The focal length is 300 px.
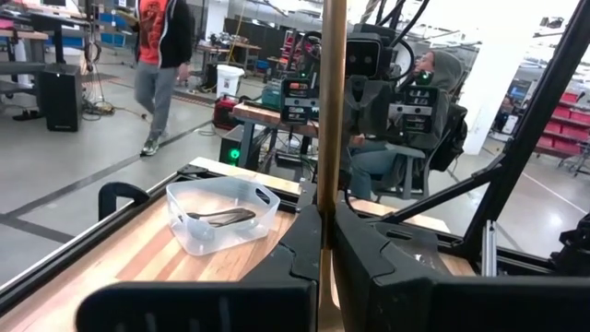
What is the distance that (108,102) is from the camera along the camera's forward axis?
12.914ft

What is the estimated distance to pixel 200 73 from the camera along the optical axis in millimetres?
5672

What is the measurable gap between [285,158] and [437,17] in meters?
3.621

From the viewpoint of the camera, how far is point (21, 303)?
37.9 cm

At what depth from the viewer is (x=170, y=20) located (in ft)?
8.715

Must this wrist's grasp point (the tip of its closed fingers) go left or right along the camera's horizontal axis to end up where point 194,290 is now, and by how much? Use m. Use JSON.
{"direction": "left", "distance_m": 0.022}

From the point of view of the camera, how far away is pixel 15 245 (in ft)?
5.170

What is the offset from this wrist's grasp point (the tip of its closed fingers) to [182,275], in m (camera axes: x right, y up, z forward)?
(-0.194, -0.154, 0.370)

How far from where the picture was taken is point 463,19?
4396 mm

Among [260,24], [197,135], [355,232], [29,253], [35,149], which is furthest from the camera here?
[260,24]

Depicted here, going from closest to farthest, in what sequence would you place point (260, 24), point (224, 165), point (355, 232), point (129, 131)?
point (355, 232) → point (224, 165) → point (129, 131) → point (260, 24)

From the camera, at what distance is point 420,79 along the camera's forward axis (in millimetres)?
340

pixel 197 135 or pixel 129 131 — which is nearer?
pixel 129 131

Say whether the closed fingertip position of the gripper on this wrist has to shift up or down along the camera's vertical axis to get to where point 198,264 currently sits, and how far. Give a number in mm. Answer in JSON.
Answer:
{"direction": "down", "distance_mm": 146}

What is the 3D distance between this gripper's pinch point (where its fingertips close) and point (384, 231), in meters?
0.575

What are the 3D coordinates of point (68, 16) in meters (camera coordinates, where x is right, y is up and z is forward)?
(-2.818, 1.879, 3.646)

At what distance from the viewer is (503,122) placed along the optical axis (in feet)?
16.424

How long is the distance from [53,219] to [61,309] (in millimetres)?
1871

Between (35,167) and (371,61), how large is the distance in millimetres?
2890

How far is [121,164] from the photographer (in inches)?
103.80

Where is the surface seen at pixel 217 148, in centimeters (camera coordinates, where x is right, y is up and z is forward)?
(-91.5, 22.3, 342.7)

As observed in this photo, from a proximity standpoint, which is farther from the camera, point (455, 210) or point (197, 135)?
point (197, 135)

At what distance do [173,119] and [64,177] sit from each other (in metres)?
1.928

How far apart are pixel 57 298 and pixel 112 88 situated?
523.3cm

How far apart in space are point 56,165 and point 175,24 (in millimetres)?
1567

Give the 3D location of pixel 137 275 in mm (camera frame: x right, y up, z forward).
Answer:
(-247, -166, 460)
